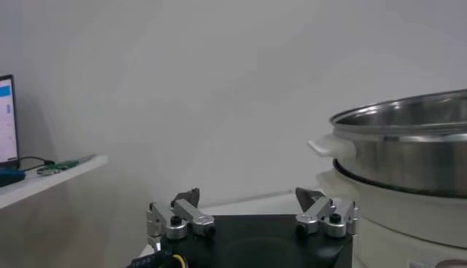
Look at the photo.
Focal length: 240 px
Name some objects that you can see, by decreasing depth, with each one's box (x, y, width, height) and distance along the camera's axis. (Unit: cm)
- laptop: [0, 75, 19, 95]; 62.6 cm
- white electric steamer pot: [309, 90, 158, 162]; 25.1 cm

